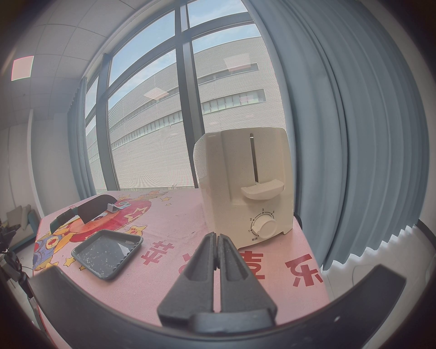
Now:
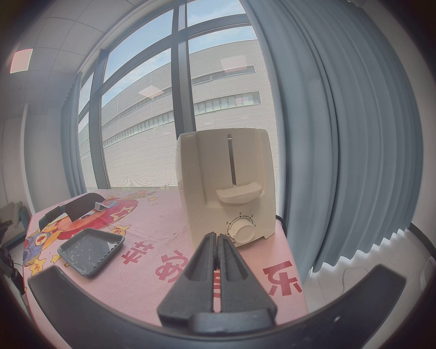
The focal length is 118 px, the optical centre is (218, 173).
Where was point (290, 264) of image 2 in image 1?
[310, 257]
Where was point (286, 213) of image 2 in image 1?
[297, 211]
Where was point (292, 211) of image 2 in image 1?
[303, 208]
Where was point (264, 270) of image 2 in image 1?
[286, 263]
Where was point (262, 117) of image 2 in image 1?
[267, 114]
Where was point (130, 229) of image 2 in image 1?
[146, 229]
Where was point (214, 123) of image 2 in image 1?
[220, 122]
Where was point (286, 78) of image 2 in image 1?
[294, 75]
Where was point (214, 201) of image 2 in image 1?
[239, 198]
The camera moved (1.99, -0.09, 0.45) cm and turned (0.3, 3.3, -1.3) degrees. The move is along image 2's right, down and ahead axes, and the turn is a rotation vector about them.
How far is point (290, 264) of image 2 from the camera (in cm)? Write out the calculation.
Same point in image 1: (310, 257)
Lens distortion: too large to triangulate
Estimated depth ≈ 10.4 cm
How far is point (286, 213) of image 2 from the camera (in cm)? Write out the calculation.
Same point in image 1: (297, 211)
Lens distortion: too large to triangulate
Estimated depth ≈ 52.2 cm
